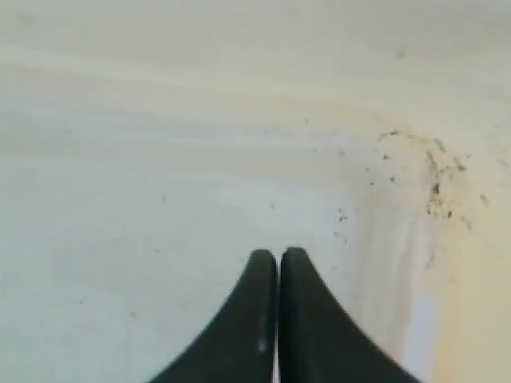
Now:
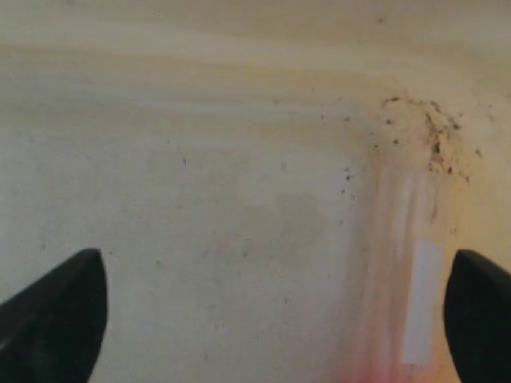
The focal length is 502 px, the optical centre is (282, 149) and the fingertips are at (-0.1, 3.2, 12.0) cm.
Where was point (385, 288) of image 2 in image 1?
[379, 343]
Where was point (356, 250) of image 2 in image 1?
[348, 300]
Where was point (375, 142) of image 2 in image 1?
[371, 179]
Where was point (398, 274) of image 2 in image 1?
[392, 327]
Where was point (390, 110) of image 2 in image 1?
[388, 145]
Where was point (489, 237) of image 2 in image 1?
[491, 290]
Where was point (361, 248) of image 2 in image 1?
[354, 297]
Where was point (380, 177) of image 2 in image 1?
[375, 218]
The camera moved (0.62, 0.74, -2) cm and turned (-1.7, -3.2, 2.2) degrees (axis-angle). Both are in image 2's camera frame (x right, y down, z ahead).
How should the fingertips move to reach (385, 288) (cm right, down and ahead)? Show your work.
In image 1: (379, 343)
Lens distortion: small
With the camera's turn undone = (379, 343) rotated by (1.7, 3.2, -2.2) degrees = (414, 324)
Disparity in y = 324 - 288 = 36 px
Pixels from centre = 324 - 149 = 175 px
Depth = (focal length * move down - pixels from centre * move ahead) / disparity = (502 * 0.74 - 175 * (-2)) / 36 = (371.48 - (-350)) / 36 = 721.48 / 36 = 20.0 cm
Right of the camera = (x - centre x) * depth / focal length = (385 - 282) * 20.0 / 502 = 4.1 cm
Down from the camera = (y - centre y) * depth / focal length = (288 - 149) * 20.0 / 502 = 5.5 cm
From the fingertips = (right, down, depth) - fingertips = (4.1, 5.5, 20.0) - (-0.1, 3.2, 12.0) = (4.2, 2.3, 8.0) cm
Would closing now pinch that exact spot? no
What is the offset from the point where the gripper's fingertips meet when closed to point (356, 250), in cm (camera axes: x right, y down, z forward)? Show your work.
In image 1: (348, 300)
Lens distortion: small
With the camera's turn undone = (348, 300) rotated by (1.7, 3.2, -2.2) degrees = (382, 282)
Disparity in y = 282 - 250 = 32 px
Pixels from centre = 282 - 149 = 133 px
Depth = (focal length * move down - pixels from centre * move ahead) / disparity = (502 * 0.74 - 133 * (-2)) / 32 = (371.48 - (-266)) / 32 = 637.48 / 32 = 19.9 cm
Right of the camera = (x - centre x) * depth / focal length = (356 - 282) * 19.9 / 502 = 2.9 cm
Down from the camera = (y - centre y) * depth / focal length = (250 - 149) * 19.9 / 502 = 4.0 cm
From the fingertips = (right, down, depth) - fingertips = (2.9, 4.0, 19.9) - (-0.1, 3.2, 12.0) = (3.0, 0.8, 7.9) cm
Would closing now pinch that exact spot? no
